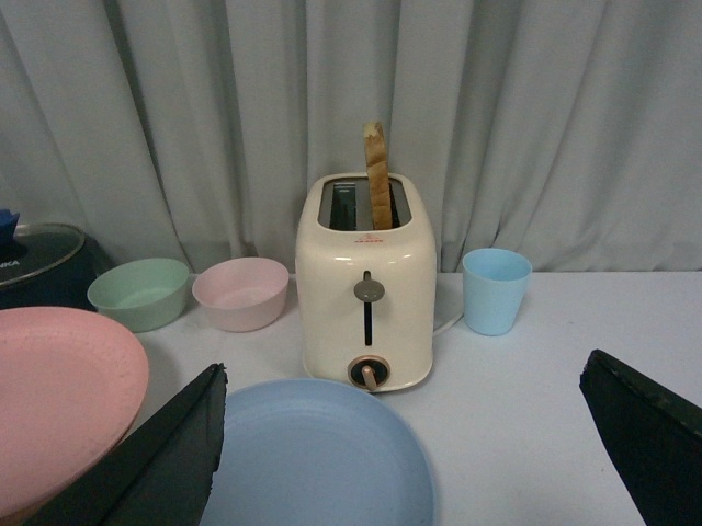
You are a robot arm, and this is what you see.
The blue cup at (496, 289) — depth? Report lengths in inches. about 18.3 inches
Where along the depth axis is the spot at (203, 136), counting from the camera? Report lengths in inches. about 19.3 inches
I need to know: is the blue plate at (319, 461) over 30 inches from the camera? no
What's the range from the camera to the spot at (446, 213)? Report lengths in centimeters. about 56.1 centimeters
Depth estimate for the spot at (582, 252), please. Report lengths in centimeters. about 60.4 centimeters
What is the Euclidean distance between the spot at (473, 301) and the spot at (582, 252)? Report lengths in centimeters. about 22.6 centimeters
